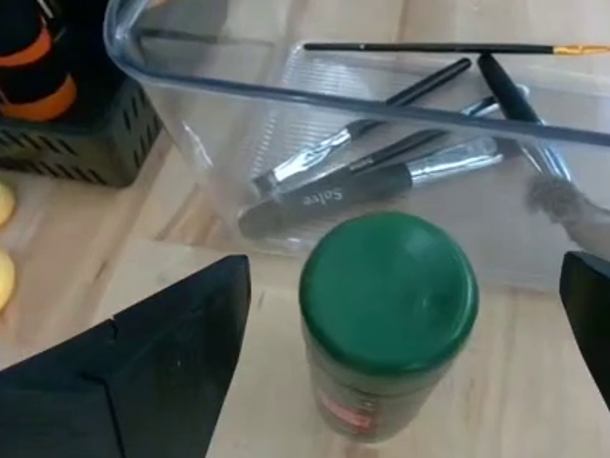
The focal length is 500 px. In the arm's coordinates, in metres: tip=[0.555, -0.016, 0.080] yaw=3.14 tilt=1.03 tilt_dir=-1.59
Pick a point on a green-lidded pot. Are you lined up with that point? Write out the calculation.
Green-lidded pot: pixel (390, 293)
Where the gripper would land if lowered vertically: (419, 279)
Offset right in the image ~ -0.008 m
Offset up in the image ~ -0.012 m
Image right, in the arm's axes = (cos(yaw), sin(yaw)) = (cos(3.14), sin(3.14)) = (-1.000, 0.002)
Image up, in the arm's axes = (-sin(yaw), cos(yaw)) = (-0.002, -1.000)
Move = offset right * image right + offset up * image up = -0.008 * (-1.000, 0.002) + (-0.012) * (-0.002, -1.000) = (0.008, 0.012) m
Goal = tip + move = (0.555, -0.016) + (0.008, 0.012) = (0.563, -0.004) m
Distance to move = sqrt(0.008**2 + 0.012**2) = 0.014 m
Lined up (within 0.02 m)? 0.014 < 0.02, so yes
